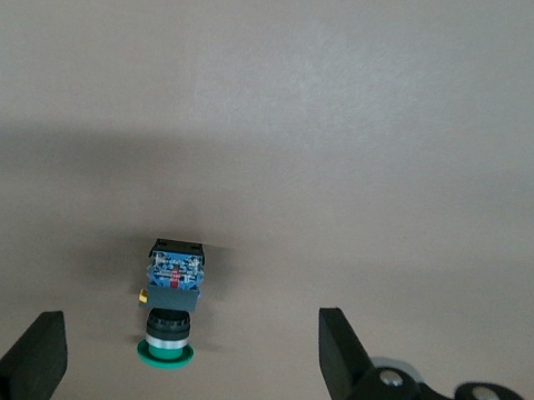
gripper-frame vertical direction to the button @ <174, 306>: down
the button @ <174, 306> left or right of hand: left
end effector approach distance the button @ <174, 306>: 10.5 centimeters
